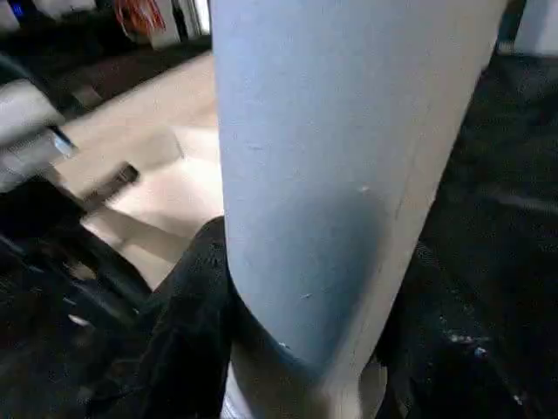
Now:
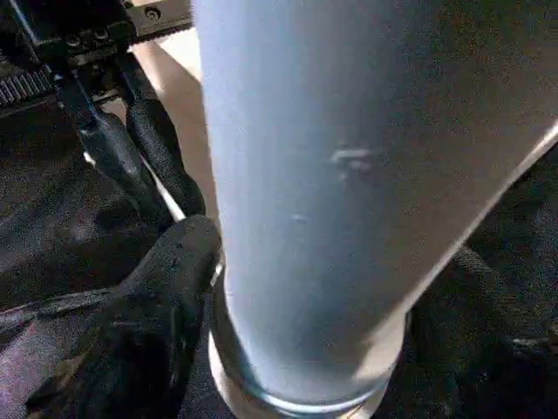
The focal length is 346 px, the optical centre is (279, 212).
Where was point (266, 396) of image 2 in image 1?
out of view
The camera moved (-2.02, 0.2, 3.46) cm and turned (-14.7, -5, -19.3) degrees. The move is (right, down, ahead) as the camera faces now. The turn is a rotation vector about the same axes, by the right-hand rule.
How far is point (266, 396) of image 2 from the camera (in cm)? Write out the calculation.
Same point in image 1: out of view, so can't triangulate
Depth: about 8.8 cm
